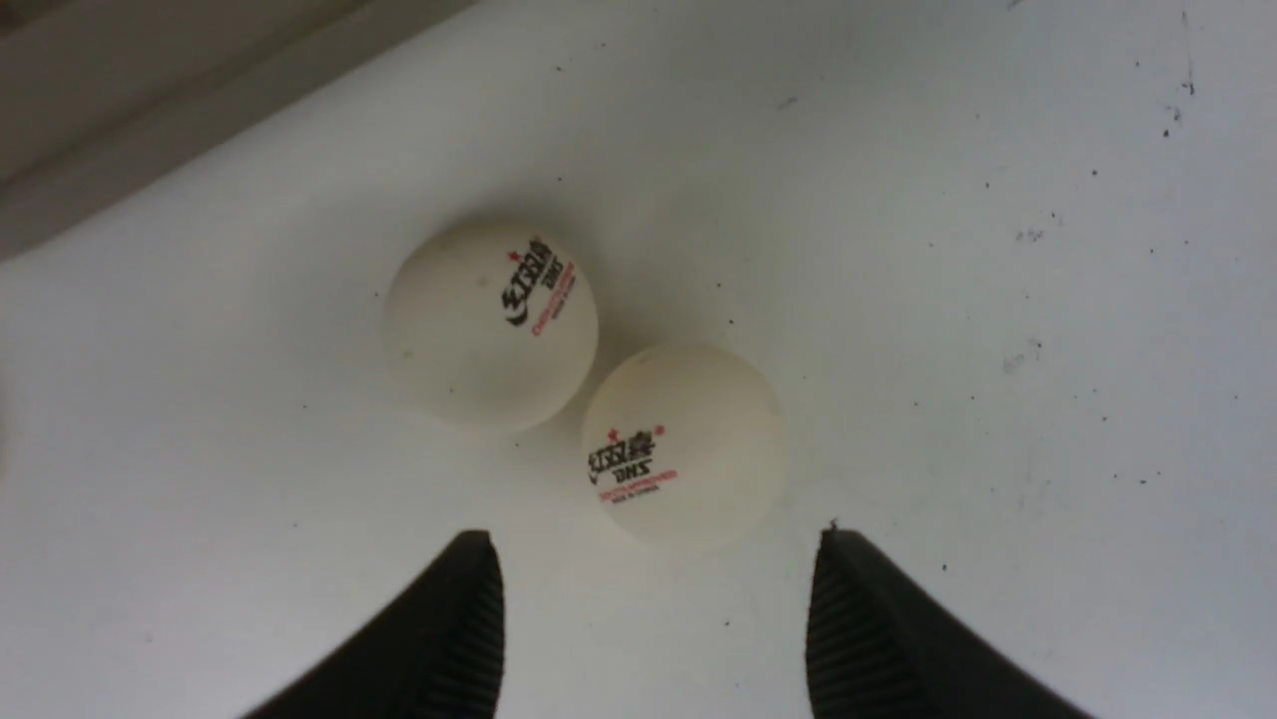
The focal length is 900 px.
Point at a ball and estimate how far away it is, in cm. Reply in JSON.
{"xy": [490, 336], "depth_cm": 14.9}
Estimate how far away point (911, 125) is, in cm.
21.7
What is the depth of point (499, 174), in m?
0.20
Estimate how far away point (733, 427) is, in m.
0.16
